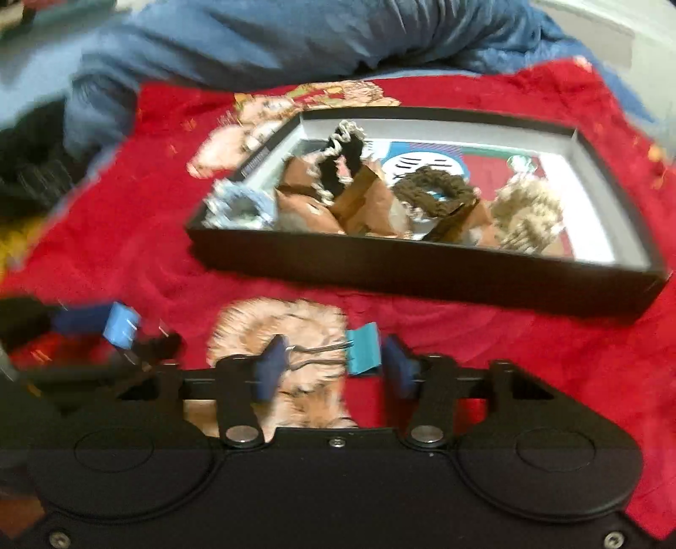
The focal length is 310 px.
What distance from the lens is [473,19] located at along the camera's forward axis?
19.58 inches

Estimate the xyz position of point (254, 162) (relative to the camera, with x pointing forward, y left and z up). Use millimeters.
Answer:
(281, 77, 98)

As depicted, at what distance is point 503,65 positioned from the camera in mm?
539

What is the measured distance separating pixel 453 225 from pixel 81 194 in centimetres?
51.3

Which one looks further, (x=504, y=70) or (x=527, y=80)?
(x=504, y=70)

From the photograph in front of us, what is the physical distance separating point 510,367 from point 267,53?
0.674 meters

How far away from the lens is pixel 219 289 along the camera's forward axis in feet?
0.689

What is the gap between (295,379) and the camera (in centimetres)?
15.2

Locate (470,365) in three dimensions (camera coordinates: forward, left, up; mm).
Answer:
(143, -67, -50)

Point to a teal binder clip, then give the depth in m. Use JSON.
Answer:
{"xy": [363, 349], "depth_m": 0.154}

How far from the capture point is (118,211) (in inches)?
12.07

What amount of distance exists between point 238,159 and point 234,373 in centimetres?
33.1

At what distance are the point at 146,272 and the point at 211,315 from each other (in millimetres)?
83

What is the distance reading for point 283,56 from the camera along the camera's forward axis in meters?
0.535

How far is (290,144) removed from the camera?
332 millimetres

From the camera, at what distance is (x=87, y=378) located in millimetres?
89

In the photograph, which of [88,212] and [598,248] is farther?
[88,212]
